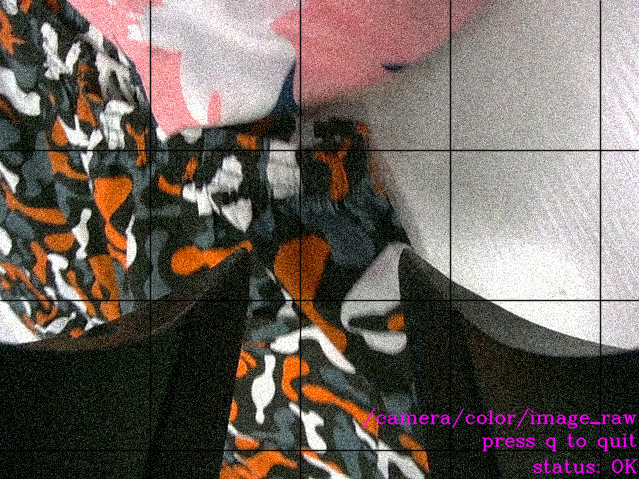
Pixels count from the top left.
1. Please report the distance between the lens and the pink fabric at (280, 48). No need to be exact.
145 mm
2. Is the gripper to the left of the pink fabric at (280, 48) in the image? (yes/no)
no
